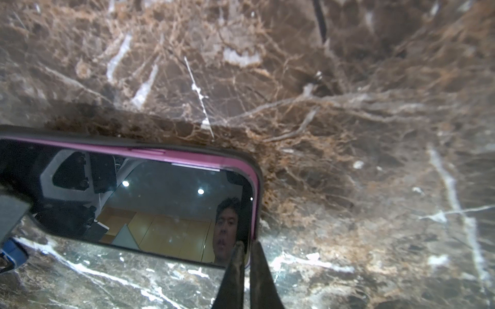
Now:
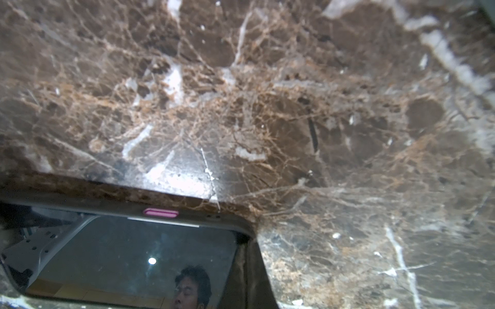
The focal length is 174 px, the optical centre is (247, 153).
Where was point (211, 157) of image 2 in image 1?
[197, 68]
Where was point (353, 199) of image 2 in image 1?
[379, 109]
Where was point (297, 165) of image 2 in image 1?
[301, 66]
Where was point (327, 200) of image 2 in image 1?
[343, 115]
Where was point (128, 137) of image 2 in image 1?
[109, 55]
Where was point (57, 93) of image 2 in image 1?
[38, 10]
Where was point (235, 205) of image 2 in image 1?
[230, 130]
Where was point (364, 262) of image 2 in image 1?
[399, 202]
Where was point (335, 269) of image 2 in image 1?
[358, 212]
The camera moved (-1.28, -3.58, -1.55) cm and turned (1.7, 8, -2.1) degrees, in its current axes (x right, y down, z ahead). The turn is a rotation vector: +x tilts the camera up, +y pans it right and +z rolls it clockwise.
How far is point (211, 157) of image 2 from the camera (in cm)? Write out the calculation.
Match in image 1: (197, 68)
Lens distortion: small, but non-square pixels can throw off triangulation
Depth ≈ 8.9 cm
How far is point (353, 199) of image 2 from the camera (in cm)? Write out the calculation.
Match in image 1: (379, 109)
Lens distortion: small
Without the rotation = (379, 109) rotated by (-1.7, -8, 2.1) degrees = (345, 122)
Shift in y = 122 - 199 = -77 px
Pixels from centre = 122 - 153 = -31 px
Depth = (focal length × move down - pixels from centre × move ahead) / shift = (174 × (-3.58) - (-31) × (-1.55)) / (-77) = (-622.92 - 48.05) / (-77) = -670.97 / (-77) = 8.7 cm
